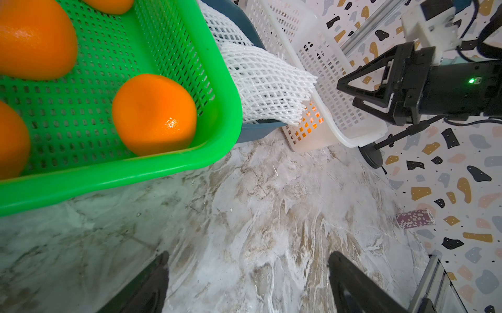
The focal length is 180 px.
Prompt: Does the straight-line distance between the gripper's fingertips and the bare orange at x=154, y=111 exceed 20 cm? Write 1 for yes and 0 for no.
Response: 0

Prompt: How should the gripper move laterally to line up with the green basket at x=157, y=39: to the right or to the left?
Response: left

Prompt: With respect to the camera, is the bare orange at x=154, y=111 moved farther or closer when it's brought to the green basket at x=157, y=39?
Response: farther

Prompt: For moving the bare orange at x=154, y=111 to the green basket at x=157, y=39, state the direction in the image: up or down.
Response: up

